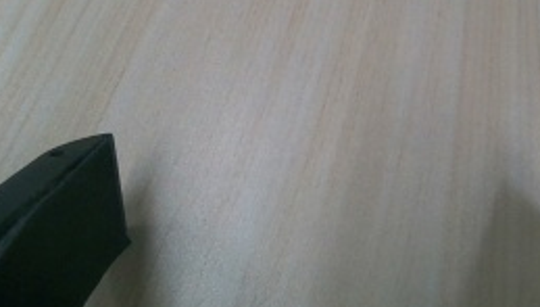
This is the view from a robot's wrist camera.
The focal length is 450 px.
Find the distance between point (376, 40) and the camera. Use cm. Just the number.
11.7
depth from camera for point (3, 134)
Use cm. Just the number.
11.1
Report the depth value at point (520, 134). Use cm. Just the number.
10.5
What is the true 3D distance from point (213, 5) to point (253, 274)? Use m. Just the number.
0.073
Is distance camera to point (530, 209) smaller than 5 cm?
No.
